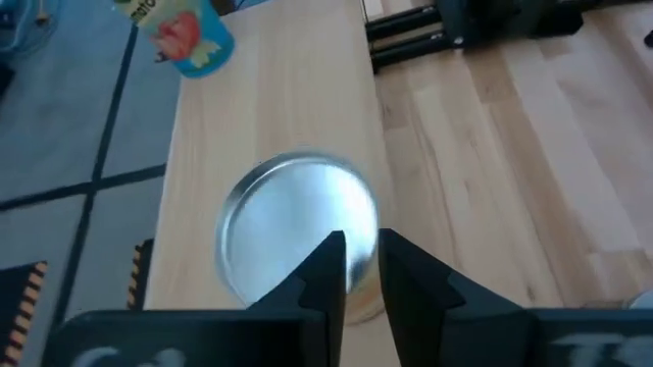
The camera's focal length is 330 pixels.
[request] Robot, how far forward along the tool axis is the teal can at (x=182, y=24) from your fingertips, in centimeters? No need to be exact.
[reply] 20
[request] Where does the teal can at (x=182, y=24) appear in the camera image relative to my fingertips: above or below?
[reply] above
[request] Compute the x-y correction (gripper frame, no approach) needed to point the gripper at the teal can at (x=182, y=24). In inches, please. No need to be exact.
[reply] left by 5 and up by 4
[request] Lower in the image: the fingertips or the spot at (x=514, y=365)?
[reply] the spot at (x=514, y=365)
